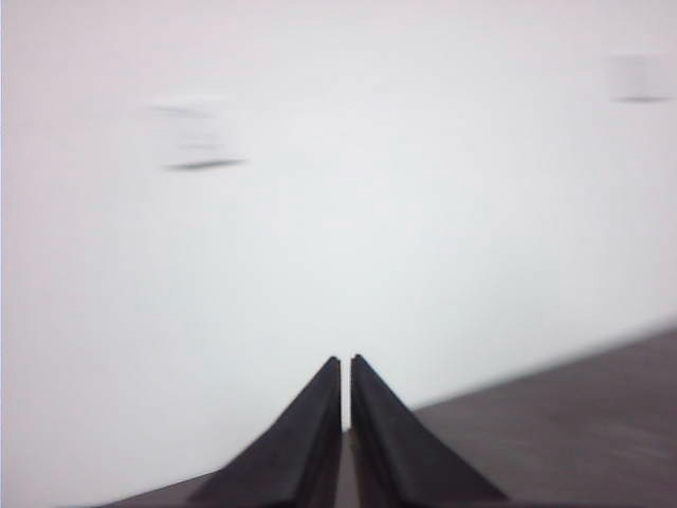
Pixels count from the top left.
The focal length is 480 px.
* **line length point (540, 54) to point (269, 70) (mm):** 489
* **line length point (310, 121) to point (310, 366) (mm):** 389
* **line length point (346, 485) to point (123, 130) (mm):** 581
